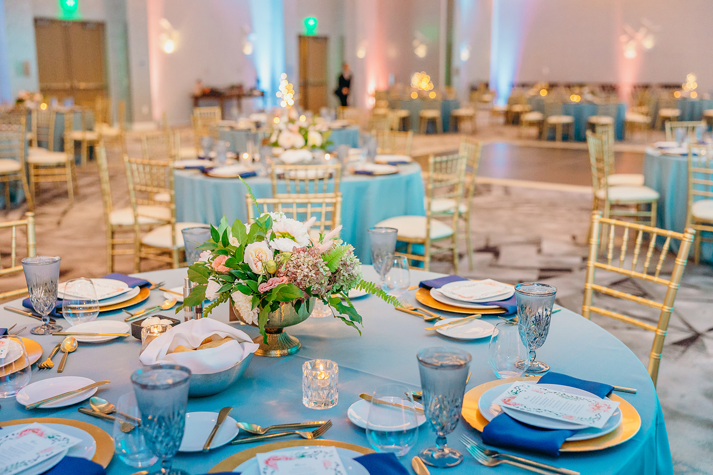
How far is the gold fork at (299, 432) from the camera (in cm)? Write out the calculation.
Opposite edges: (233, 440), (325, 432)
Actual size across the line of sight: about 16.7 cm
Size in the image = sqrt((325 - 233)^2 + (440 - 432)^2) = 92 px
Focal length: about 620 px
Distance from the camera = focal length * actual size / size in the image = 620 * 16.7 / 92 = 112.5 cm
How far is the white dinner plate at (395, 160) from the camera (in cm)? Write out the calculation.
Opposite edges: (374, 159), (412, 159)
Actual size across the line of sight: about 29.3 cm
Size in the image = 412 - 374 = 38 px
Distance from the camera = focal length * actual size / size in the image = 620 * 29.3 / 38 = 478.1 cm
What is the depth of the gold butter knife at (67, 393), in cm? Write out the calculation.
Opposite edges: (25, 408), (109, 380)
Actual size across the line of sight: about 17.9 cm
Size in the image = sqrt((109 - 25)^2 + (408 - 380)^2) = 89 px
Distance from the camera = focal length * actual size / size in the image = 620 * 17.9 / 89 = 124.7 cm
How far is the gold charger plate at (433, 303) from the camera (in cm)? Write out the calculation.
Opposite edges: (416, 290), (502, 313)
Actual size across the line of sight: about 25.7 cm
Size in the image = sqrt((502 - 416)^2 + (313 - 290)^2) = 89 px
Distance from the camera = focal length * actual size / size in the image = 620 * 25.7 / 89 = 179.0 cm
